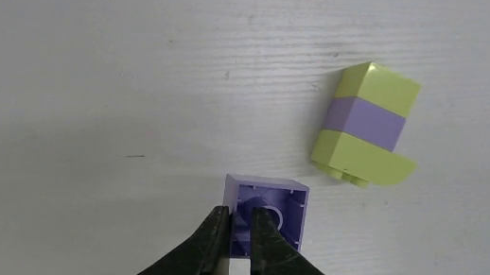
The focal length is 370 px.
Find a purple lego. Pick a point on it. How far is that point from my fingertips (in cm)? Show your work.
Where the fingertips would meet: pixel (239, 214), depth ≈ 14.9 cm
Purple lego: pixel (353, 116), depth ≈ 19.3 cm
Forward = object depth - fingertip depth = 19.3 - 14.9 = 4.4 cm
Right of the fingertips ≈ 5.8 cm
Down from the fingertips ≈ -4.6 cm
Straight-line distance = sqrt(forward^2 + right^2 + down^2) = sqrt(4.4^2 + 5.8^2 + (-4.6)^2) = 8.6 cm
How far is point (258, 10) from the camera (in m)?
0.206
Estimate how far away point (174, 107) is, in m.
0.206
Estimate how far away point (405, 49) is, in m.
0.225
